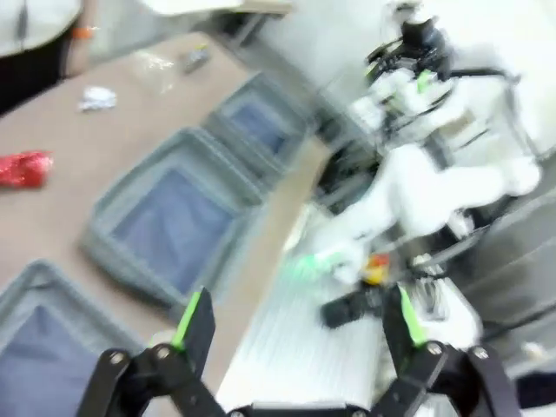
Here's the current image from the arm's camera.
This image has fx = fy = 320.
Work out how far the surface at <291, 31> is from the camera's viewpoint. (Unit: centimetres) Its depth is about 319.9 cm.
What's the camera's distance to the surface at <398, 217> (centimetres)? Estimated at 78.0 cm.
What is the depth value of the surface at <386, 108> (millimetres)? Depth: 1865 mm.
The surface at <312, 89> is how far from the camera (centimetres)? 353.5 cm or so.
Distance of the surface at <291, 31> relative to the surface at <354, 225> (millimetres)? Somewhere around 3161 mm.
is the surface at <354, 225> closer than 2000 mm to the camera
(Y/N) Y.
